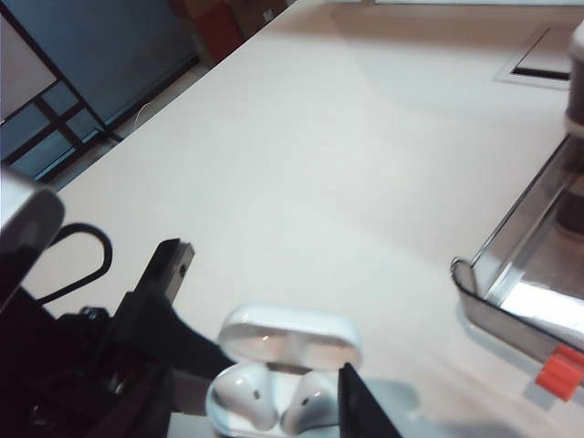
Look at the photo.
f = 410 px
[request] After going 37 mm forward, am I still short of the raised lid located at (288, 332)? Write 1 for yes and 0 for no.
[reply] 0
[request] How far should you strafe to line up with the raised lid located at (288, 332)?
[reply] Right 6 mm
